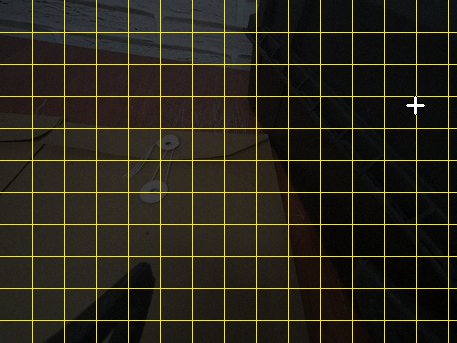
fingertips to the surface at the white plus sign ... 11 cm
